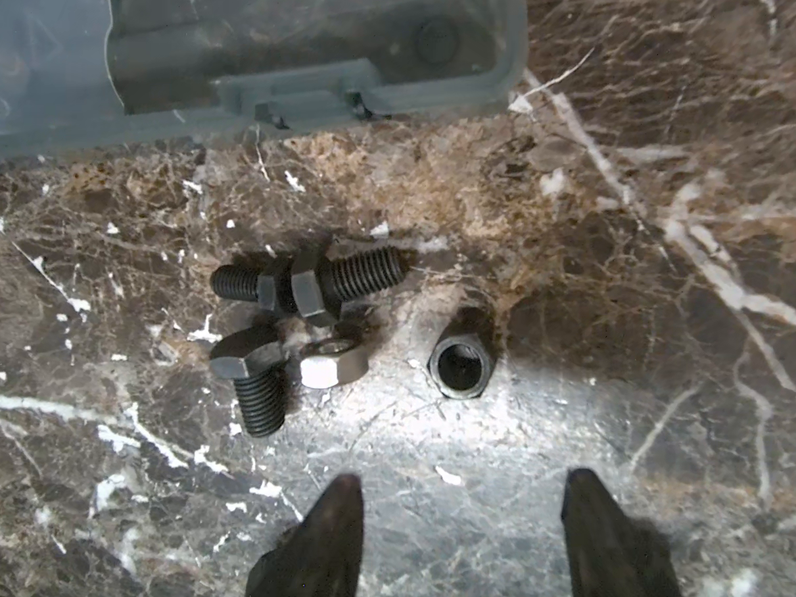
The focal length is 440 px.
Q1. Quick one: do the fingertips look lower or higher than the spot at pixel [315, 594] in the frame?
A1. The fingertips are higher in the frame.

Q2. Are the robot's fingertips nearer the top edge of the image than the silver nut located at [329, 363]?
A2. No.

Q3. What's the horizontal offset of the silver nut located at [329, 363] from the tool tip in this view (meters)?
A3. Close to 0.044 m to the left.

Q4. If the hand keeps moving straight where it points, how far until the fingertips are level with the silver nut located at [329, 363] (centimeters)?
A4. Estimated 4.8 cm.

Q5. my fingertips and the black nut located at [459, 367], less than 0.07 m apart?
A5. Yes

